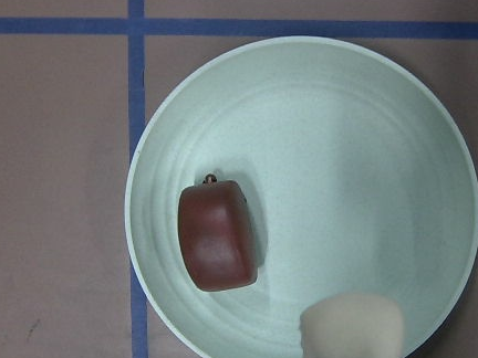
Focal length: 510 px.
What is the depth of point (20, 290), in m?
0.322
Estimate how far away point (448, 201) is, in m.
0.293
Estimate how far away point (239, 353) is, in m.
0.304
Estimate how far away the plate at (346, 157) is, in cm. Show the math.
True size ~ 19.7 cm
Edges: (131, 258), (470, 157)
Size in the image = sqrt((470 - 131)**2 + (258 - 157)**2) = 354 px
Distance from the camera = focal length * true size / size in the image = 510 * 19.7 / 354 = 28.4 cm
